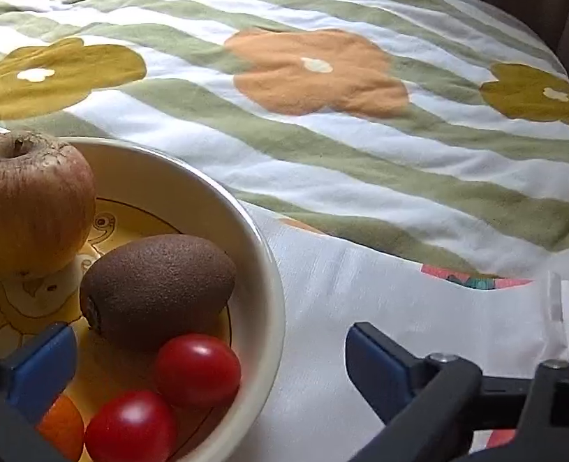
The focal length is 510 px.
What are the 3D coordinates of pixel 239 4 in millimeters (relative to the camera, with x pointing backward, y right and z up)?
(-874, -72, 407)

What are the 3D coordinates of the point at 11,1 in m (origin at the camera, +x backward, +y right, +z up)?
(-0.828, -0.512, 0.444)

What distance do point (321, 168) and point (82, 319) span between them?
42.1 centimetres

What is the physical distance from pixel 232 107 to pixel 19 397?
590 millimetres

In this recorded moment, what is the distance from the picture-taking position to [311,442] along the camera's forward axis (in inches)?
7.88

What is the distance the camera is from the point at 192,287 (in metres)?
0.198

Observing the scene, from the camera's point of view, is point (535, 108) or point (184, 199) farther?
point (535, 108)

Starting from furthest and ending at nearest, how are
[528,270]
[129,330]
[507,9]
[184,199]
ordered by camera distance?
[507,9] > [528,270] > [184,199] > [129,330]

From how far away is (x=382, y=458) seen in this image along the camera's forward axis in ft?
0.220

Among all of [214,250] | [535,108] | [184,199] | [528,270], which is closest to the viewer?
[214,250]

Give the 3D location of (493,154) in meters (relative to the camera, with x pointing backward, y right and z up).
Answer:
(-0.651, 0.281, 0.098)

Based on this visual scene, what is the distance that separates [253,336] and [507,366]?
12.1 cm

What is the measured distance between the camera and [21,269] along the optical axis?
0.643ft

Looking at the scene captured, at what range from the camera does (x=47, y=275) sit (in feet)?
0.744

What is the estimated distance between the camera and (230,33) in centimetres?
78.4

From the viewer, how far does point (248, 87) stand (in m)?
0.684

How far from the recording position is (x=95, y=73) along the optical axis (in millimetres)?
660

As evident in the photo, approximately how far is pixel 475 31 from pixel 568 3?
1.368 ft

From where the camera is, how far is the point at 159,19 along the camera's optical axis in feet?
2.619

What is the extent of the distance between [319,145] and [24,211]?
1.569 ft

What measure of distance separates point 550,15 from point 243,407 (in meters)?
1.331

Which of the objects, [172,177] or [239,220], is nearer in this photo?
[239,220]

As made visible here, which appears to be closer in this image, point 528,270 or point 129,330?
point 129,330
